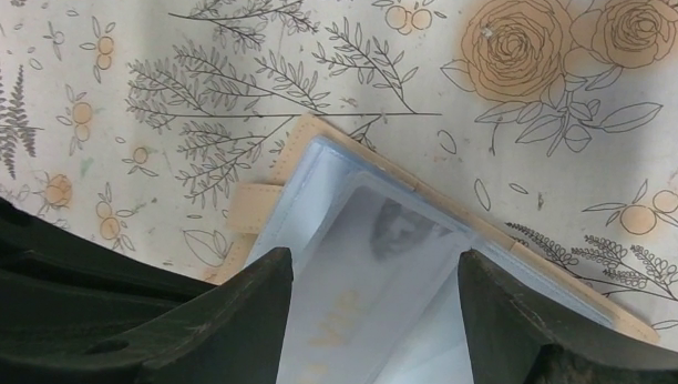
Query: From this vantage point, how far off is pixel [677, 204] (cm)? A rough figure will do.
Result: roughly 16 centimetres
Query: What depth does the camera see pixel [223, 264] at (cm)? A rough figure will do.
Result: roughly 23 centimetres
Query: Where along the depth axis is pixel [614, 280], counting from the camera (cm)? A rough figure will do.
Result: roughly 17 centimetres
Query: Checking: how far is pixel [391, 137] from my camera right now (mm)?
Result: roughly 196 millimetres
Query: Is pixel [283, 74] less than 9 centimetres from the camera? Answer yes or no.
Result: no
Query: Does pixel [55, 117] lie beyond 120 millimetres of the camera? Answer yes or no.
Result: yes
